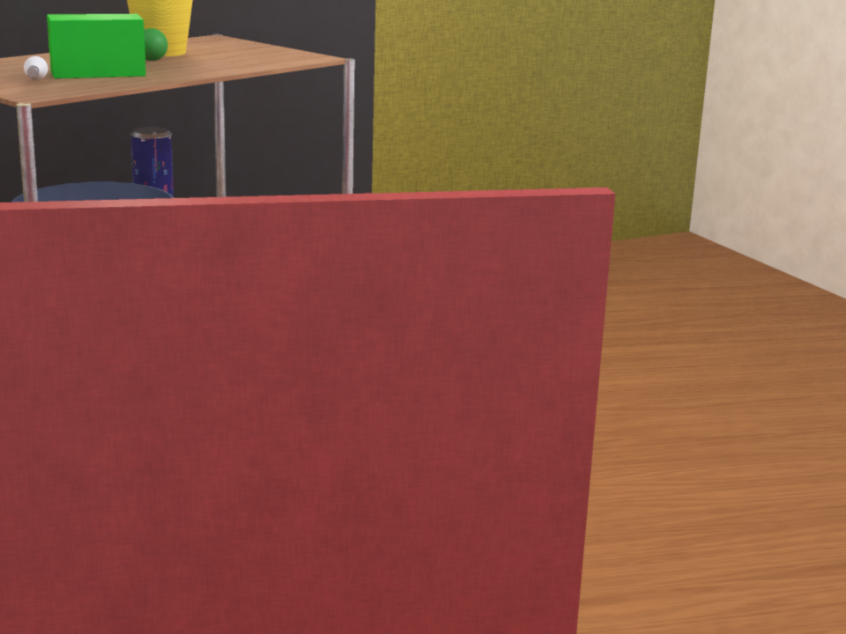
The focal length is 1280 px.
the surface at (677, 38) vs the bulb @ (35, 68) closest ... The bulb @ (35, 68)
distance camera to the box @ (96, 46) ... 146 cm
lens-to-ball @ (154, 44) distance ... 157 cm
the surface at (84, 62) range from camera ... 147 cm
